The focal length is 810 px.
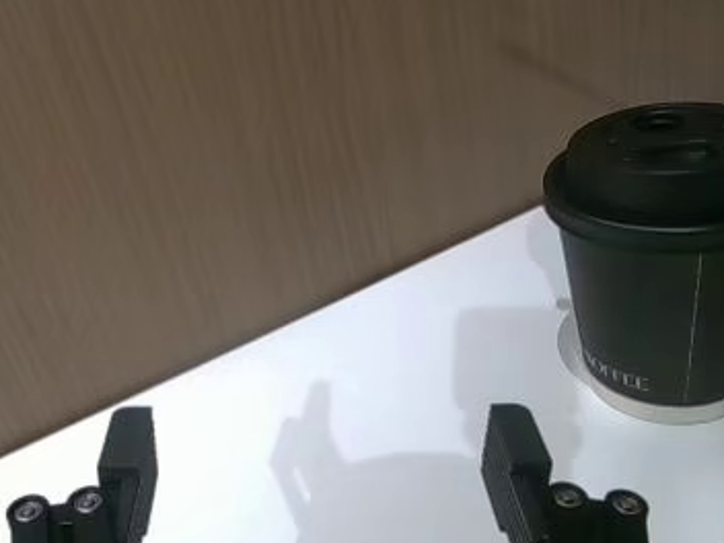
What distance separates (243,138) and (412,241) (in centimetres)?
12.6

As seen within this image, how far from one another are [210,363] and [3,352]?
4.02 inches

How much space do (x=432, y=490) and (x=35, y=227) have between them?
20.0 centimetres

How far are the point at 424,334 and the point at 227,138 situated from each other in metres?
0.135

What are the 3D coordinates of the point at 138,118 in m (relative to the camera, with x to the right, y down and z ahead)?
(-0.098, -0.067, 0.347)

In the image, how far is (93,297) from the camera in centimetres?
36.9

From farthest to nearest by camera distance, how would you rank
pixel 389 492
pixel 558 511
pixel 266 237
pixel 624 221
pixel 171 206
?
pixel 266 237
pixel 171 206
pixel 389 492
pixel 624 221
pixel 558 511

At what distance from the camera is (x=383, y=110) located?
0.414 meters

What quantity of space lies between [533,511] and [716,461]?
0.603 ft

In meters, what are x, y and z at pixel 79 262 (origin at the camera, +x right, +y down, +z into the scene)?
(-0.129, -0.004, 0.358)

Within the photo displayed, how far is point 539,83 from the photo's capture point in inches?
18.21

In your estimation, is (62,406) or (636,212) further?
(62,406)

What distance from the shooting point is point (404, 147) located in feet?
1.410

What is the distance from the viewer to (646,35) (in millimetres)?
492

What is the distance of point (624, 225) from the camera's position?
27.5 centimetres

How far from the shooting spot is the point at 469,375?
0.370 m

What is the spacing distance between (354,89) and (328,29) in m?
0.034

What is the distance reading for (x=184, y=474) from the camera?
1.128ft

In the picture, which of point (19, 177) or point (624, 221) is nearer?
point (624, 221)

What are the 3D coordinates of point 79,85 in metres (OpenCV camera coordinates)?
(-0.118, -0.078, 0.328)

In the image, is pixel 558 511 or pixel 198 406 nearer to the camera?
pixel 558 511

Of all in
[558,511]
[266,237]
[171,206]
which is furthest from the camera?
[266,237]

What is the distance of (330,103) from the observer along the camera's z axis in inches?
15.59
